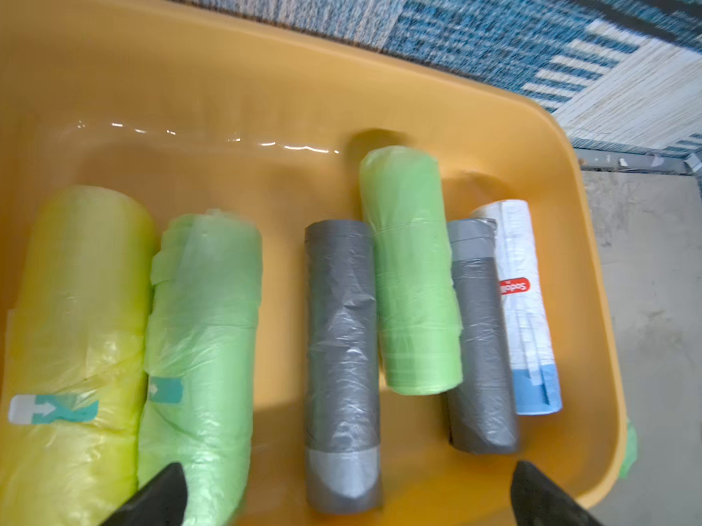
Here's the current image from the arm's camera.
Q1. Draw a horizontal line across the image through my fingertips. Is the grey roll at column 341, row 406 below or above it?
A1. above

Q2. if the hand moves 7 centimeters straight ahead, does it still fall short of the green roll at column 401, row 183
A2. yep

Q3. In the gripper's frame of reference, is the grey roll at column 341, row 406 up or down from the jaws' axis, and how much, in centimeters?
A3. down by 3.5 centimeters

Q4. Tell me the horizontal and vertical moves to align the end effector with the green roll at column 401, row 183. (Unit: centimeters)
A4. right by 3.0 centimeters and up by 5.1 centimeters

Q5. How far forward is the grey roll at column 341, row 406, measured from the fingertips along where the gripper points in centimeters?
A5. 5.9 centimeters

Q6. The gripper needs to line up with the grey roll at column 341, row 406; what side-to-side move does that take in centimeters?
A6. left by 0.5 centimeters

